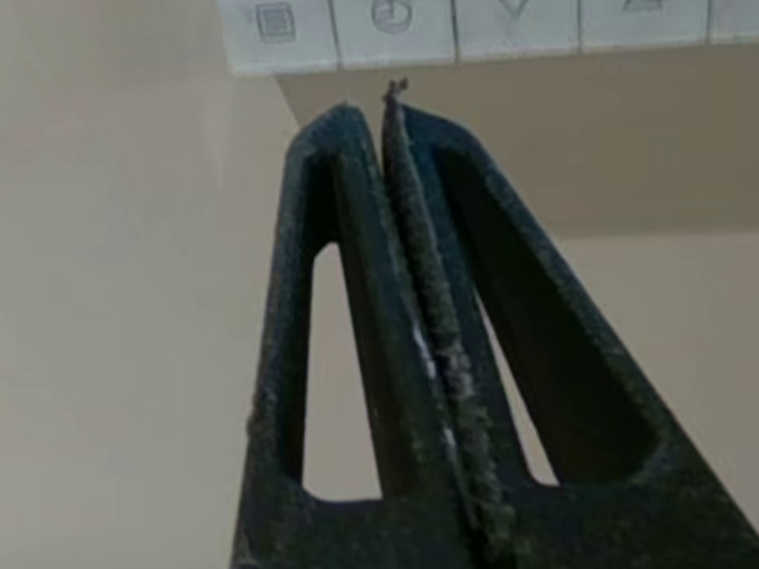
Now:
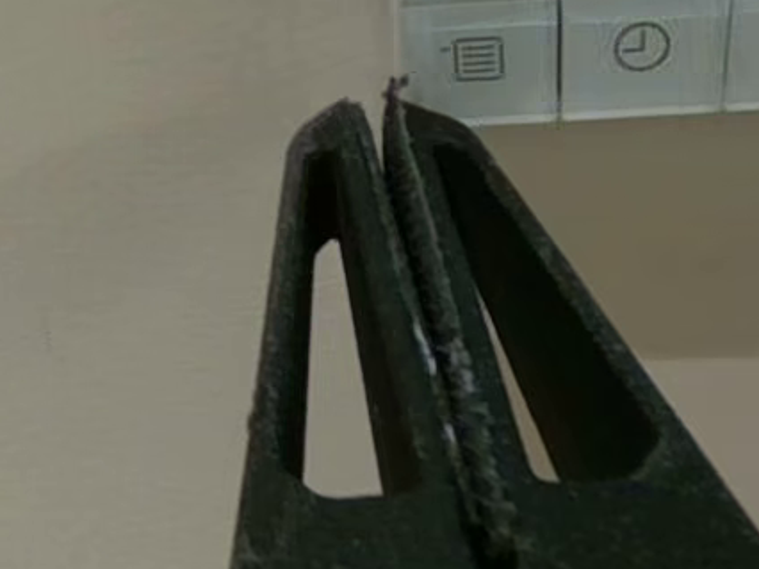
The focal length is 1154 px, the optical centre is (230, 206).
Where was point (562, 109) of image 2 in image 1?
[341, 60]
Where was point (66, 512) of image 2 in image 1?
[30, 361]
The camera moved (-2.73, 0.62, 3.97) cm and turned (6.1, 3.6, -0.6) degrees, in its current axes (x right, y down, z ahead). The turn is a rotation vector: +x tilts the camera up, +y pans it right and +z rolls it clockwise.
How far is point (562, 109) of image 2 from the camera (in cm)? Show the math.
Same point in image 1: (341, 60)
Lens distortion: small
Corrected for the turn = (341, 60) rotated by (-6.1, -3.6, 0.6) degrees = (268, 185)
Disparity in x = 268 - 562 = -294 px
Pixels from centre = 268 - 230 = 38 px
Depth = (focal length * move right - pixels from centre * move ahead) / disparity = (1154 * (-2.73) - 38 * 3.97) / (-294) = (-3150.42 - 150.86) / (-294) = -3301.28 / (-294) = 11.2 cm
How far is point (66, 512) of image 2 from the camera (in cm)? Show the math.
Same point in image 1: (30, 361)
Lens distortion: small
Corrected for the turn = (30, 361) rotated by (-6.1, -3.6, 0.6) degrees = (-53, 489)
Disparity in x = -53 - 66 = -119 px
Pixels from centre = -53 - 230 = -283 px
Depth = (focal length * move right - pixels from centre * move ahead) / disparity = (1154 * (-2.73) - (-283) * 3.97) / (-119) = (-3150.42 - (-1123.51)) / (-119) = -2026.91 / (-119) = 17.0 cm
